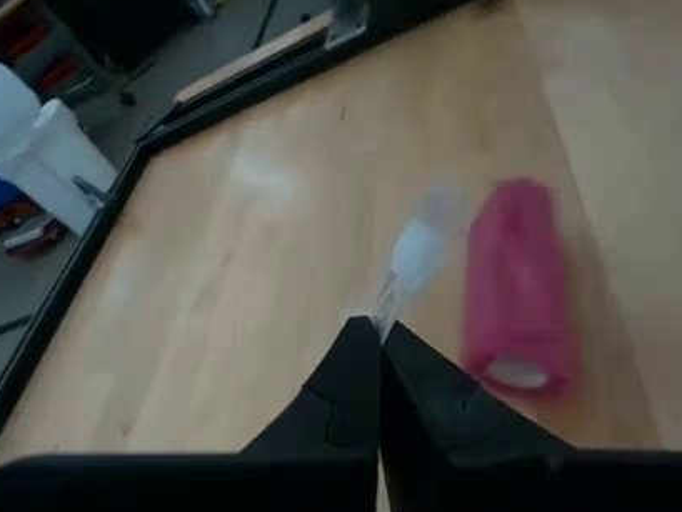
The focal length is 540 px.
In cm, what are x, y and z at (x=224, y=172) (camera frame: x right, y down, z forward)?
(-12.2, -8.7, 55.8)

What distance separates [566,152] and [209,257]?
0.949 feet

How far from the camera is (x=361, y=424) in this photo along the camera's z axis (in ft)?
0.210

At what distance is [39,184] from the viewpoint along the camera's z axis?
250.0cm

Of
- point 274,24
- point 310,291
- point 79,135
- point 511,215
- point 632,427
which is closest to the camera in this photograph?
point 632,427

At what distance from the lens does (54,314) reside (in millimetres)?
526

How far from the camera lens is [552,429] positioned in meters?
0.229

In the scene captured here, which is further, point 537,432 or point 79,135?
point 79,135

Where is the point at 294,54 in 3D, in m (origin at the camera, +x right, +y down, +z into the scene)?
(-0.056, -0.242, 0.644)

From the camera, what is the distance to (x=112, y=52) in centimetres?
413.8

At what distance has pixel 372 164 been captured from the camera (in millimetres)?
429

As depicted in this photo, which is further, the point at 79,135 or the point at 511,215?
the point at 79,135

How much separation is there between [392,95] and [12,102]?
230.0 centimetres

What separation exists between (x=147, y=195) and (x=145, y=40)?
13.914ft

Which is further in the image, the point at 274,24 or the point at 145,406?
the point at 274,24

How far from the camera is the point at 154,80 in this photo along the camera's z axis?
3996 millimetres

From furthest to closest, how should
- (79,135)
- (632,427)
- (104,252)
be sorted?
(79,135) > (104,252) > (632,427)

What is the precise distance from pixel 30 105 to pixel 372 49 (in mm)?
2245

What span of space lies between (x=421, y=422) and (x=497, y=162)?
0.313 metres

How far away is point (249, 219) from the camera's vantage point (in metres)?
0.470

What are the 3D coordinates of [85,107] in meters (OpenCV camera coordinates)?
(-1.990, -1.158, 4.130)

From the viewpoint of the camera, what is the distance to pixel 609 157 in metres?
0.312

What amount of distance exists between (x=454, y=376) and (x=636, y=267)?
219mm
